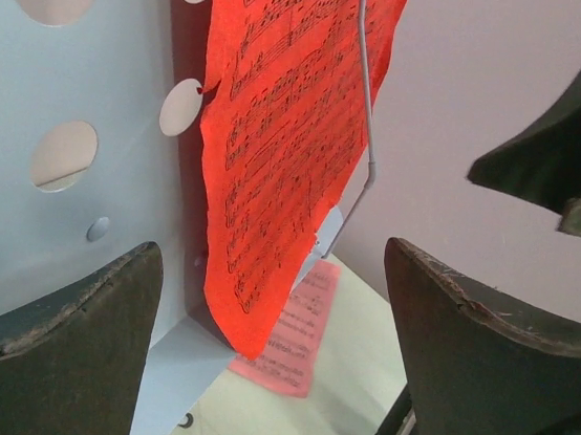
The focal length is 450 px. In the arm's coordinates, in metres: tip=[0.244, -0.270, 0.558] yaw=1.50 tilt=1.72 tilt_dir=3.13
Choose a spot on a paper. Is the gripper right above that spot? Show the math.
Paper: at (283, 116)
Where the gripper would land: (195, 400)
Gap right in the picture ≈ 0.004 m
Gap up in the picture ≈ 0.080 m
Picture right, in the arm's axes = (cos(yaw), sin(yaw)) = (cos(1.50), sin(1.50)) = (0.071, 0.997)
Picture up, in the arm's axes = (-sin(yaw), cos(yaw)) = (-0.997, 0.071)
Move = gap right × picture right + gap up × picture up = 0.004 × (0.071, 0.997) + 0.080 × (-0.997, 0.071) = (-0.079, 0.010) m
Target = tip + move = (0.244, -0.270) + (-0.079, 0.010) = (0.165, -0.260) m
Length of the move = √((-0.079)² + 0.010²) = 0.080 m
Lined up (within 0.02 m)? 0.080 ≥ 0.02, so no
